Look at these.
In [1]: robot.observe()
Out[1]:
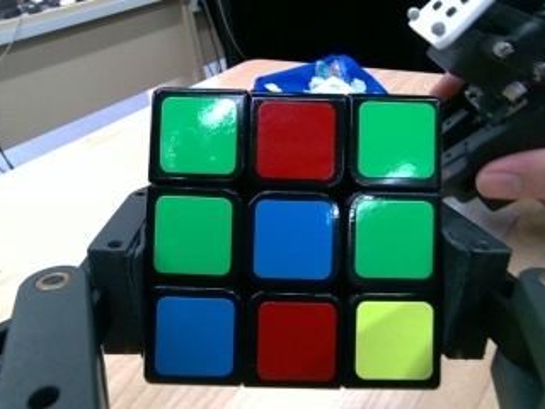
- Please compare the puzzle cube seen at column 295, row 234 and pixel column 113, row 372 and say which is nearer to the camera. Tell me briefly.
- The puzzle cube seen at column 295, row 234 is closer to the camera.
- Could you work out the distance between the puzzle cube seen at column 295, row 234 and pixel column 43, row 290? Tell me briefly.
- I get 0.047 metres.
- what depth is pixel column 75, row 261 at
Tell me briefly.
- 0.264 metres or so.
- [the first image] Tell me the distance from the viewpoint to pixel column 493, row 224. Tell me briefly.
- 0.251 metres or so.
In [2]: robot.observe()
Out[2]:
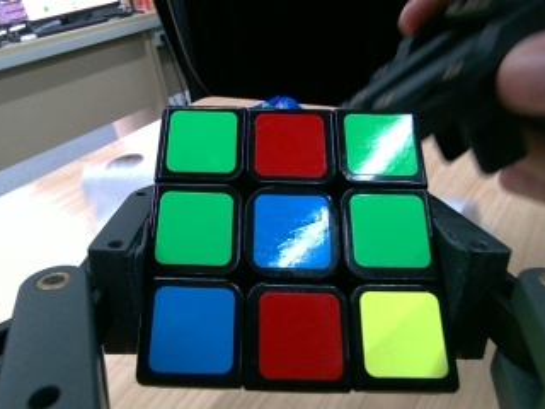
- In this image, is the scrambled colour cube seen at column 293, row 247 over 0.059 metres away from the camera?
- Yes
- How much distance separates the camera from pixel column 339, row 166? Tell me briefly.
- It's about 0.084 metres away.
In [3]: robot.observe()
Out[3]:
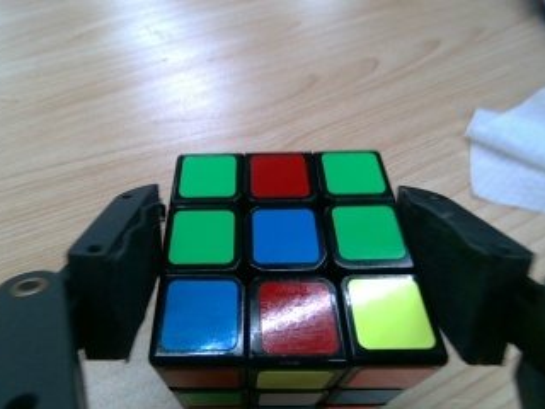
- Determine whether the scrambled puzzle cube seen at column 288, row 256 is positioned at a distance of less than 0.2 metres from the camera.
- Yes
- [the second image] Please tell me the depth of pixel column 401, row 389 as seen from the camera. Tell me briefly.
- 0.068 metres or so.
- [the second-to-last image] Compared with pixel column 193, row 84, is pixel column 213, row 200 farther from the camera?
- No
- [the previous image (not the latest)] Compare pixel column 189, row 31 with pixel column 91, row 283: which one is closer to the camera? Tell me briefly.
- Pixel column 91, row 283, I think.
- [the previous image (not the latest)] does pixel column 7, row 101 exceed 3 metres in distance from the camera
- No
